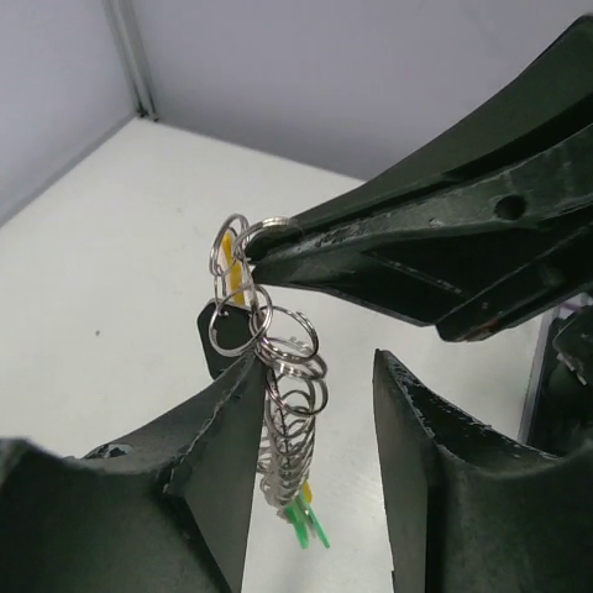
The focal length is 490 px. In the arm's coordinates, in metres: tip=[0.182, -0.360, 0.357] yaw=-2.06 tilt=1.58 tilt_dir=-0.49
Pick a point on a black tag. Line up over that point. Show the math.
Black tag: at (231, 324)
Going straight down, the gripper lands at: (318, 580)
Gap right in the image ≈ -0.030 m
Gap up in the image ≈ 0.016 m
Image right, in the arm's axes = (cos(yaw), sin(yaw)) = (cos(-2.06), sin(-2.06)) = (-0.470, -0.883)
Image up, in the arm's axes = (-sin(yaw), cos(yaw)) = (0.883, -0.470)
Move = gap right · image right + gap up · image up = -0.030 · (-0.470, -0.883) + 0.016 · (0.883, -0.470) = (0.028, 0.019) m
New position = tip + move = (0.182, -0.360) + (0.028, 0.019) = (0.210, -0.341) m
Length of the move = √(0.028² + 0.019²) = 0.034 m
Lined up before moving (within 0.02 m)? 0.034 ≥ 0.02, so no
